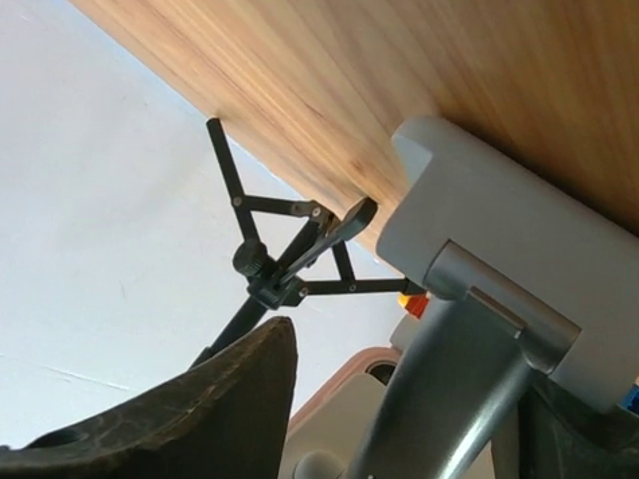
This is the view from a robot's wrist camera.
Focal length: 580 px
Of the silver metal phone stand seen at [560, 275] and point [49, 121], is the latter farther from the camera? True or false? True.
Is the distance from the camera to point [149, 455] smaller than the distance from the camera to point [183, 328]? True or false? True.
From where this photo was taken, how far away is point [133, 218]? 0.473 meters.
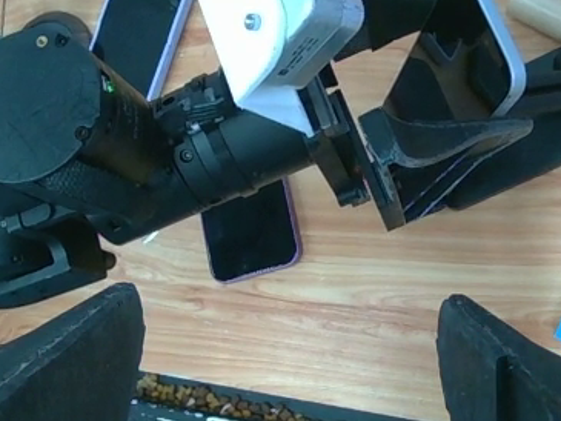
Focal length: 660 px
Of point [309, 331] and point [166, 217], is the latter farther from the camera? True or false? False.
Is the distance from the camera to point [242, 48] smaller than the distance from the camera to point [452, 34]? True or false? True.
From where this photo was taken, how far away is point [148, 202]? 0.280 meters.
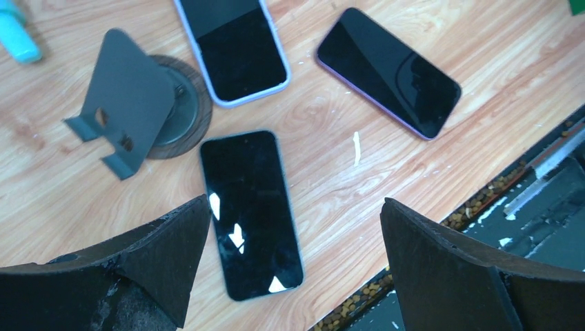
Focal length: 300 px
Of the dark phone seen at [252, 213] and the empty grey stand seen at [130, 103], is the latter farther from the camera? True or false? False.
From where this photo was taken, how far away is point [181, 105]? 0.260 meters.
